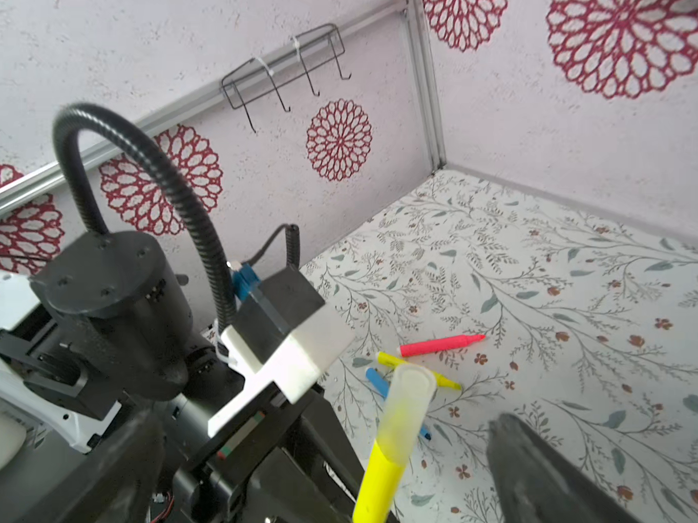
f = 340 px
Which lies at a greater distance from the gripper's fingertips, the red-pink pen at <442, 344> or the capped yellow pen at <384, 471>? red-pink pen
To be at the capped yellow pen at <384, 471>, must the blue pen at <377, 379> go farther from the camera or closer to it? closer
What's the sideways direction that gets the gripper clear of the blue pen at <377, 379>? left
